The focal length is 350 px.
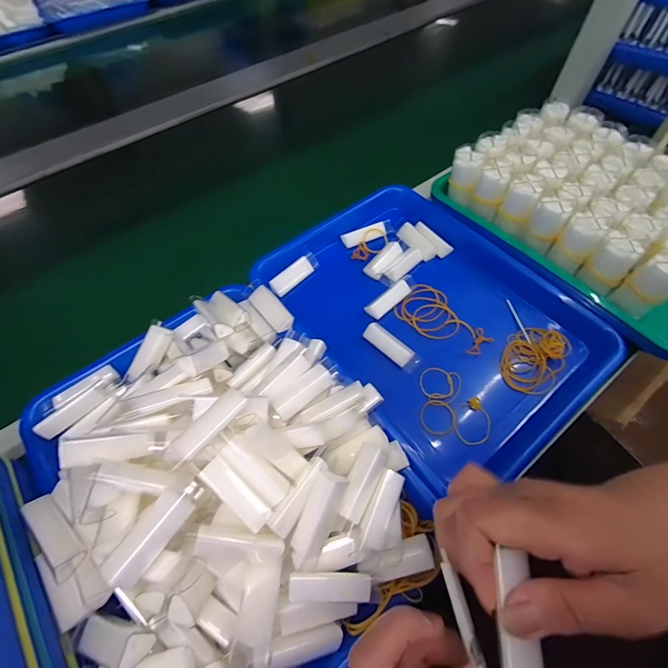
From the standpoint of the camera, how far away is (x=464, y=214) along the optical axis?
0.436m

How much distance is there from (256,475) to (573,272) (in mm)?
379

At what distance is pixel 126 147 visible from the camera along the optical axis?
154.4 cm

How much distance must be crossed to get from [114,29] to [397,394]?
3.736 ft

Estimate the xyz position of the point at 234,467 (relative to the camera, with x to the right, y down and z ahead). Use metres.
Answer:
(-0.069, 0.093, 0.244)

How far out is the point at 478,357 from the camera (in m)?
0.363

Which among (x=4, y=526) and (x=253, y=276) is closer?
(x=4, y=526)

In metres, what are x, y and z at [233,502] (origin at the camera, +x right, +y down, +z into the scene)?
(-0.067, 0.113, 0.236)

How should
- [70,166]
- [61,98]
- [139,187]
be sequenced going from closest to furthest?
[61,98] → [70,166] → [139,187]

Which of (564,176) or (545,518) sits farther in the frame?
(564,176)

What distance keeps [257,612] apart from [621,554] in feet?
0.654

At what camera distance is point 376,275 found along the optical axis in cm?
41.2

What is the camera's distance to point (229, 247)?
771mm

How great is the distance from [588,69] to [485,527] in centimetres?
67.0

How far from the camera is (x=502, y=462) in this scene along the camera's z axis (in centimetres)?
31.5

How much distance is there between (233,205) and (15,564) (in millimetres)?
677

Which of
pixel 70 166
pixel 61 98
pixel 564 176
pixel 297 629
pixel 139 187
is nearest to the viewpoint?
pixel 297 629

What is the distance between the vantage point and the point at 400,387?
0.353 meters

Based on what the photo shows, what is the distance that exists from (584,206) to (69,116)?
169.8 cm

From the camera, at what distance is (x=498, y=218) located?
416mm

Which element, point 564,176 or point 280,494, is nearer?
point 280,494

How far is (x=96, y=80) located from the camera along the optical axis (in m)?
1.247

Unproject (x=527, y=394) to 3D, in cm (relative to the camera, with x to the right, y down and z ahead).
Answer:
(18.9, 5.9, 34.3)
